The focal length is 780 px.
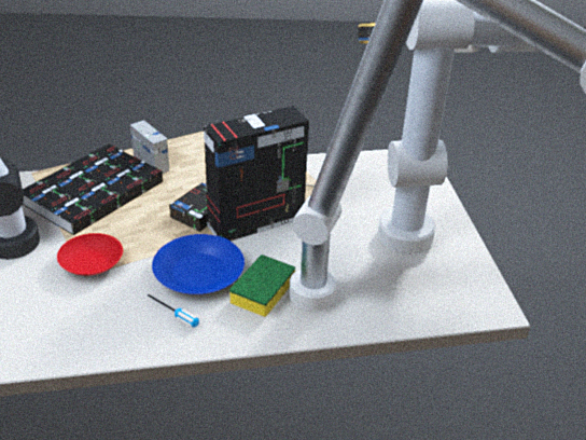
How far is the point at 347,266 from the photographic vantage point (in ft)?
4.31

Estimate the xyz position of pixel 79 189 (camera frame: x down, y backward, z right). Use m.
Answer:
(-0.055, -1.419, -0.385)

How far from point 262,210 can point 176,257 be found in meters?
0.17

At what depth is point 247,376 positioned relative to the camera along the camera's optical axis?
6.903 ft

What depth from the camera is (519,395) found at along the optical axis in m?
2.08

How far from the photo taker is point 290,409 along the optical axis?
6.631 ft

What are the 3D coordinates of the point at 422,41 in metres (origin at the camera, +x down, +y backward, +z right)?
(-0.255, -1.110, 0.186)

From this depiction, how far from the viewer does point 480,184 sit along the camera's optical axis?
286.9 cm

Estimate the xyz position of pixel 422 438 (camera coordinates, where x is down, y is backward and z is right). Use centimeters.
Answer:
(55.3, -195.8, 32.9)

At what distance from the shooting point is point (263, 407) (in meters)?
2.02

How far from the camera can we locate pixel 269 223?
137.7 centimetres

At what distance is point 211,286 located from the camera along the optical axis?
1.25 meters

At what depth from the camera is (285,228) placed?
1.39 meters

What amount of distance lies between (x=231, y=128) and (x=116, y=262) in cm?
28.4

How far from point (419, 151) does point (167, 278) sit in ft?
1.48

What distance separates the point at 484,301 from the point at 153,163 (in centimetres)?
66.7
